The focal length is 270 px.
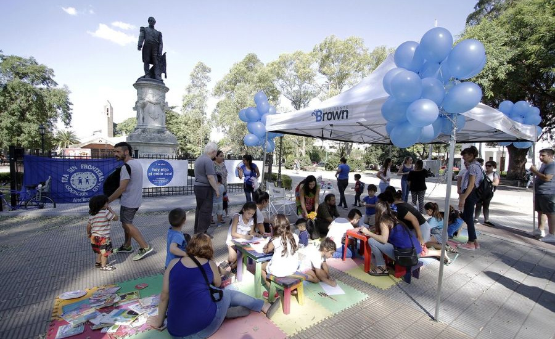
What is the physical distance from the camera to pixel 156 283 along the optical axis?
3547mm

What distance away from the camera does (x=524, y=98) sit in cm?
1600

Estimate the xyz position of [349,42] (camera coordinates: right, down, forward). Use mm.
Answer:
(7596, -13464, 28234)

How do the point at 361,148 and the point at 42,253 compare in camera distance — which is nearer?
the point at 42,253

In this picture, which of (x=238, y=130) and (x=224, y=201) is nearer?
(x=224, y=201)

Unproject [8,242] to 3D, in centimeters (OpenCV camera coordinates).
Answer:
(-509, 139, 506)

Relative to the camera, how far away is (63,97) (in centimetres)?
2748

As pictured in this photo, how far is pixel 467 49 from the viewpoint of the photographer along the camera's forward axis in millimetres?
3064

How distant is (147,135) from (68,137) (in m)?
66.0

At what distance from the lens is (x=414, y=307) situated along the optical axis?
323 centimetres

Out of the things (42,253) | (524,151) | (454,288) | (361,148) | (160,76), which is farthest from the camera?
(361,148)

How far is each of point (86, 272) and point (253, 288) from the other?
8.18 feet

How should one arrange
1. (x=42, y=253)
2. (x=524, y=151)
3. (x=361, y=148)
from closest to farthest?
(x=42, y=253)
(x=524, y=151)
(x=361, y=148)

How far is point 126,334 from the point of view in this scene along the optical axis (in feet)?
8.27

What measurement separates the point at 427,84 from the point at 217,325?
3549mm

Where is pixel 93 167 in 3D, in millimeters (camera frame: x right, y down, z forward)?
(-5929, -70, 8602)

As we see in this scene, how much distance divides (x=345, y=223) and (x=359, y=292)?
1.36 m

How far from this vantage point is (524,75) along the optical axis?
45.6 feet

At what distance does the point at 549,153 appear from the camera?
5.71 m

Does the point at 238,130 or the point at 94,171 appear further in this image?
the point at 238,130

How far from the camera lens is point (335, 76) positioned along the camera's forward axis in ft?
96.4

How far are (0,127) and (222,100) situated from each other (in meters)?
19.3

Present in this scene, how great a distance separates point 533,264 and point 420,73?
3.99 m
